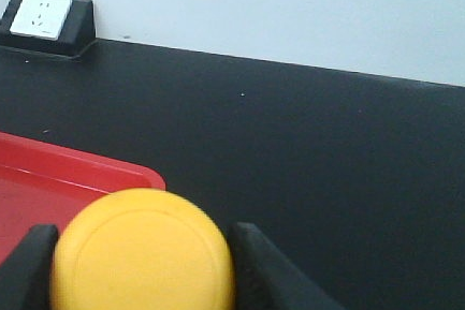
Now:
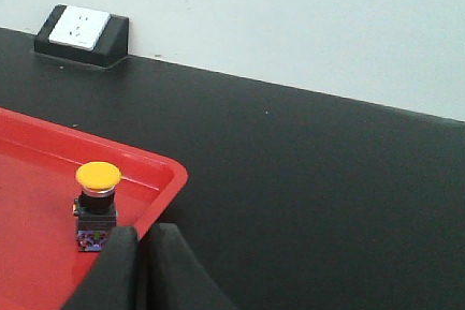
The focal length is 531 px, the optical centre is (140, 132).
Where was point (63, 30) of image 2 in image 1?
[25, 20]
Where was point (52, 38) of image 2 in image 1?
[13, 29]
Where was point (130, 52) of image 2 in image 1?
[98, 35]
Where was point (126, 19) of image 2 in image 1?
[89, 2]
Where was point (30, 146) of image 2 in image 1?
[0, 163]
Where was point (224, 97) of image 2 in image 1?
[198, 79]
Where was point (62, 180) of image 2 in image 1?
[38, 200]
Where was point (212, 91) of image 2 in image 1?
[184, 74]
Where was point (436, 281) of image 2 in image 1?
[421, 276]
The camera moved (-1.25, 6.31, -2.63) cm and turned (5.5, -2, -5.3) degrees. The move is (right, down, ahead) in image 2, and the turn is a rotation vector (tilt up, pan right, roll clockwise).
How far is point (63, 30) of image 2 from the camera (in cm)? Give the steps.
Match in image 1: (25, 20)
Lens distortion: small
Without the rotation = (25, 20) rotated by (-5.5, 2, 5.3) degrees = (54, 64)
Disparity in y = 64 - 30 = 34 px
Pixels from centre = 64 - 132 = -68 px
Depth = (focal length · move down - pixels from centre · move ahead) / disparity = (531 · 6.31 - (-68) · (-2.63)) / 34 = (3350.61 - 178.84) / 34 = 3171.77 / 34 = 93.3 cm
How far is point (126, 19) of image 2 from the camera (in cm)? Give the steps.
Match in image 1: (89, 2)
Lens distortion: small
Without the rotation = (89, 2) rotated by (-5.5, 2, 5.3) degrees = (118, 52)
Disparity in y = 52 - 19 = 33 px
Pixels from centre = 52 - 132 = -80 px
Depth = (focal length · move down - pixels from centre · move ahead) / disparity = (531 · 6.31 - (-80) · (-2.63)) / 33 = (3350.61 - 210.4) / 33 = 3140.21 / 33 = 95.2 cm
